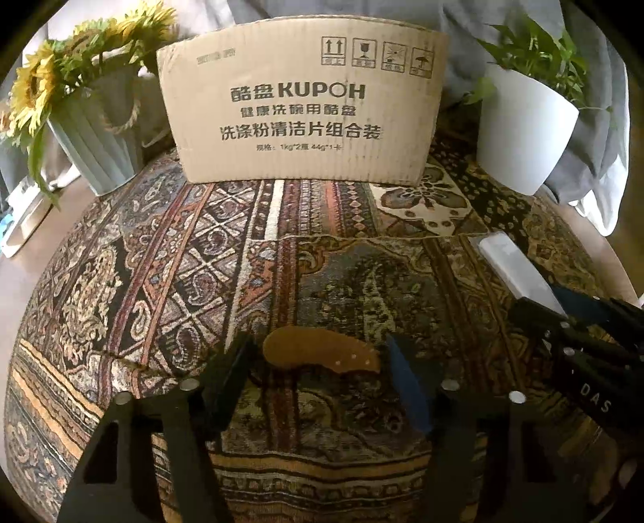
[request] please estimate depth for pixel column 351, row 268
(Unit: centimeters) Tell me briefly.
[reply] I'd say 15.2 cm.
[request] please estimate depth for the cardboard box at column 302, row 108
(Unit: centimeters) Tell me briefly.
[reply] I'd say 15.9 cm.
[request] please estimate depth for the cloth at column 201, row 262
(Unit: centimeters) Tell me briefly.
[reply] I'd say 15.5 cm.
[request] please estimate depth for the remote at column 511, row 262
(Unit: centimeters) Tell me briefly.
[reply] I'd say 14.3 cm.
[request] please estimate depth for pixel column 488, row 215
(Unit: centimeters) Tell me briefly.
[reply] I'd say 19.5 cm.
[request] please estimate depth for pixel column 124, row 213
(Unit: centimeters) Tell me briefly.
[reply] I'd say 20.0 cm.
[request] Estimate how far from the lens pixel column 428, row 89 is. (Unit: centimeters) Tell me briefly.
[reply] Roughly 13.4 cm from the viewpoint.
